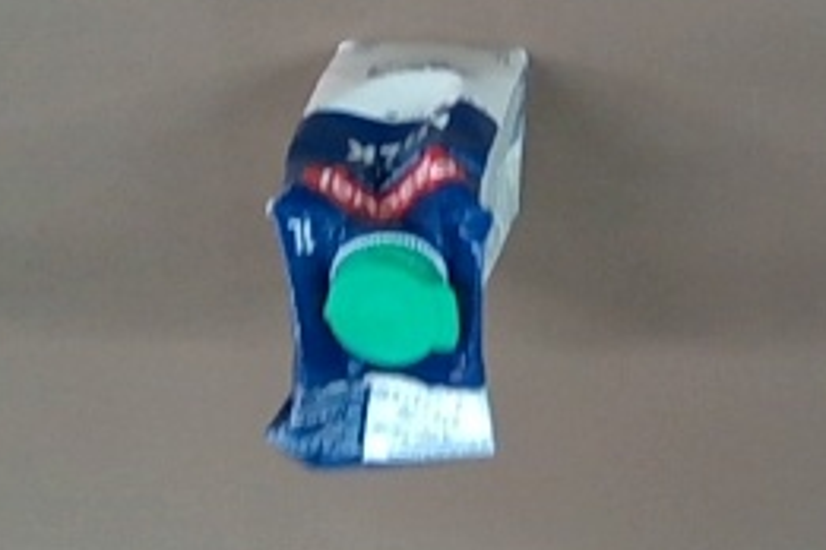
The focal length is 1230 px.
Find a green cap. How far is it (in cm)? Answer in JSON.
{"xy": [390, 311], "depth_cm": 31.7}
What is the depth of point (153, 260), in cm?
52.5
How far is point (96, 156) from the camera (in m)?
0.51
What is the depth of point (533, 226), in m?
0.51
